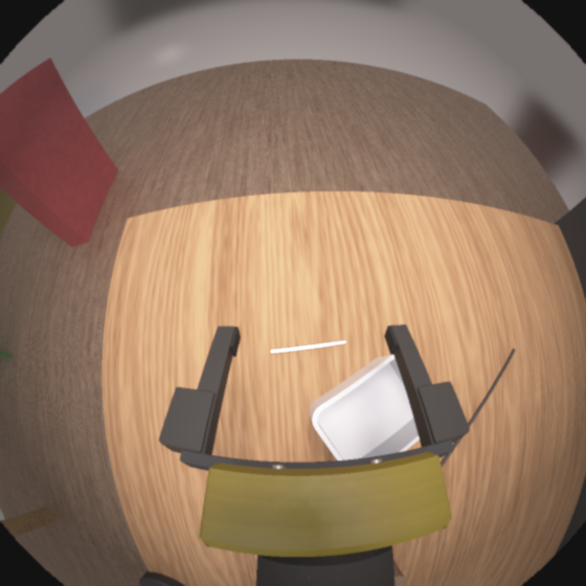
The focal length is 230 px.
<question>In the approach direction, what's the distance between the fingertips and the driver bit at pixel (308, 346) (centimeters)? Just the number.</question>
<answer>4.0</answer>
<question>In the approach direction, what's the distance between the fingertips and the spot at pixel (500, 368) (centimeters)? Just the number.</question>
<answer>0.6</answer>
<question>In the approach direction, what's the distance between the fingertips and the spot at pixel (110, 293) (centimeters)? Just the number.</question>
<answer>8.1</answer>
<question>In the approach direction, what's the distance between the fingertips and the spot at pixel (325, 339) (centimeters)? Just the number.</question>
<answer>4.8</answer>
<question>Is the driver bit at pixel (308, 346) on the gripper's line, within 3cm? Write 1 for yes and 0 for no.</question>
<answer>0</answer>
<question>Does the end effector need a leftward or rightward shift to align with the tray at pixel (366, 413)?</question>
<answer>right</answer>
